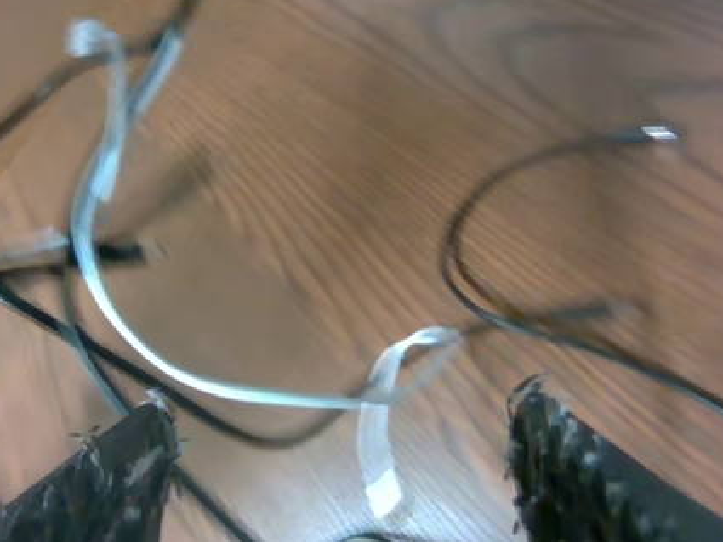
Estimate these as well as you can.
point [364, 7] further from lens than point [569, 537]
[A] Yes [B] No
A
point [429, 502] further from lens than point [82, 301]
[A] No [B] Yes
A
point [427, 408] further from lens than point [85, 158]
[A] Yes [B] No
B
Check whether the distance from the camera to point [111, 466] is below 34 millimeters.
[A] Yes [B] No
B
